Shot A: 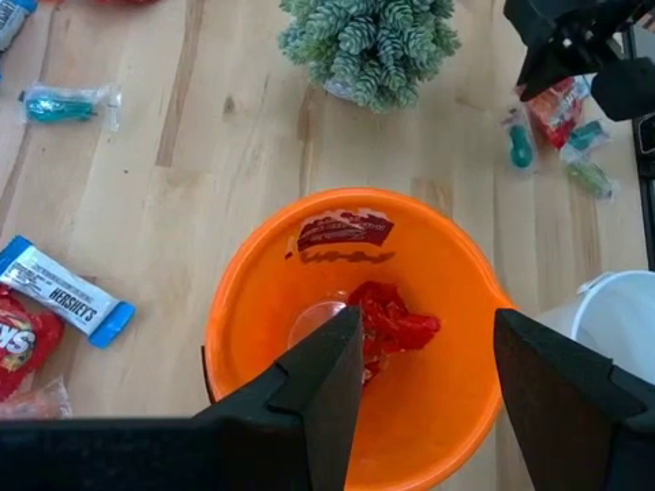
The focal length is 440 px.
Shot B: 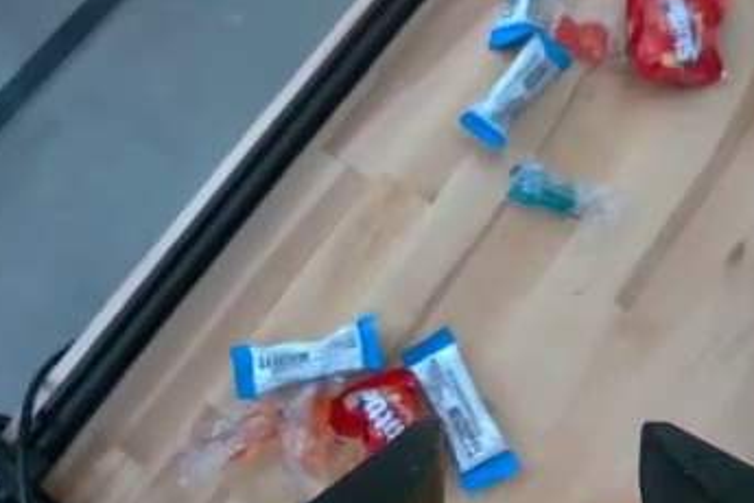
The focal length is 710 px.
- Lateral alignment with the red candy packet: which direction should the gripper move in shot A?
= left
